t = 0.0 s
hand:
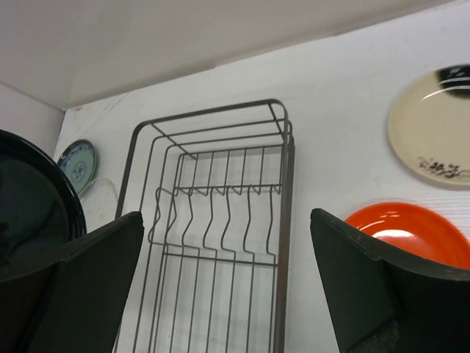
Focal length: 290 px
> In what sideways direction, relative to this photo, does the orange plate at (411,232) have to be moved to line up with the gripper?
left
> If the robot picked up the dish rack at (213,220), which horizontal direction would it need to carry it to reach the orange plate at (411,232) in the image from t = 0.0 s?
right
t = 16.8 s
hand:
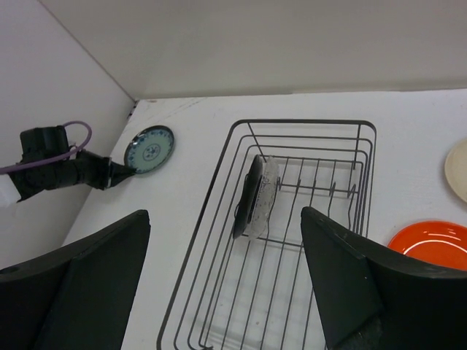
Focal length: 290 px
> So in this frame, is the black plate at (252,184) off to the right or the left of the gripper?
right
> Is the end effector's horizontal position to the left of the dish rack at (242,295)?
yes
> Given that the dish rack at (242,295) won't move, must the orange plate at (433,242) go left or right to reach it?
left
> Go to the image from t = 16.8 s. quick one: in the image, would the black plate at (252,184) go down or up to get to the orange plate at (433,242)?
down
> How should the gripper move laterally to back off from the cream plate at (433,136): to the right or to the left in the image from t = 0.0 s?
left
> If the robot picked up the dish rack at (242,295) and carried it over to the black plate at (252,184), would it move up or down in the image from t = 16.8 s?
up
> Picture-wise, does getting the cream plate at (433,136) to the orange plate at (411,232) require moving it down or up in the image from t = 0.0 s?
down
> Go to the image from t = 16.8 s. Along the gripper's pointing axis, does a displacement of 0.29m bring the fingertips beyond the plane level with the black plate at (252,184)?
yes
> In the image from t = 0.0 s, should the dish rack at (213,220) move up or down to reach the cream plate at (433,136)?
up
